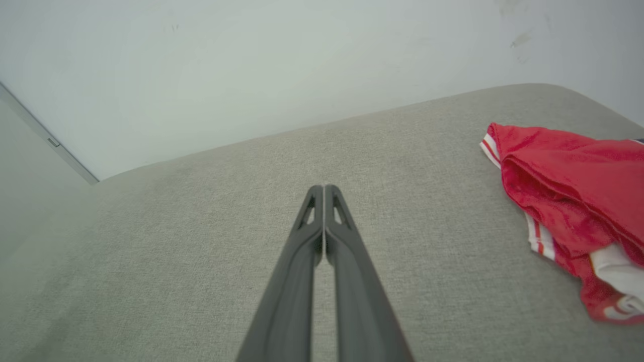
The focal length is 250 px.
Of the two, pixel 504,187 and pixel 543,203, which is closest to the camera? pixel 543,203
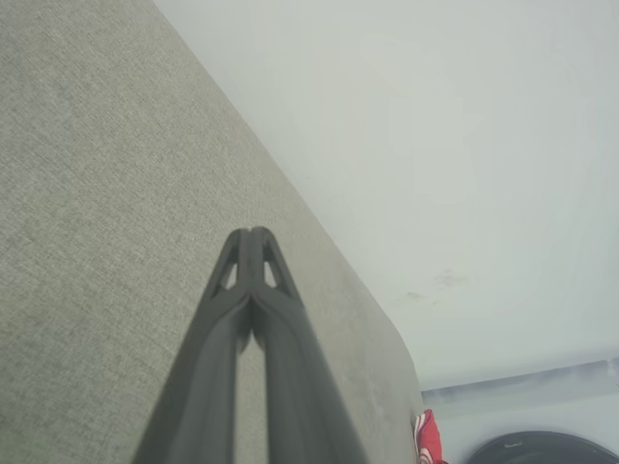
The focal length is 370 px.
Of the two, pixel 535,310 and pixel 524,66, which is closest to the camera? pixel 524,66
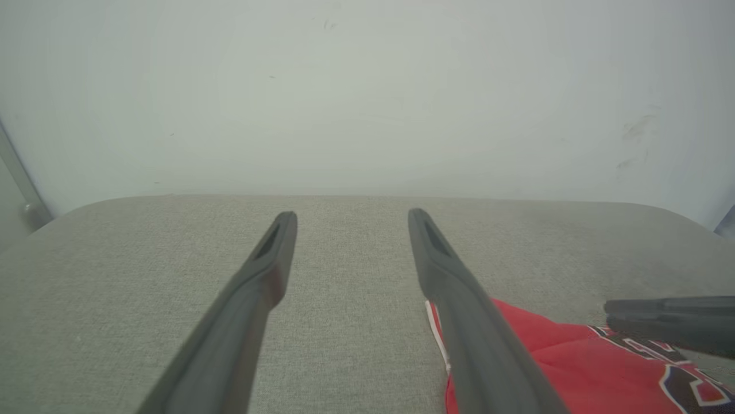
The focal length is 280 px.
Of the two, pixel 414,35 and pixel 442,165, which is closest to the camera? pixel 414,35
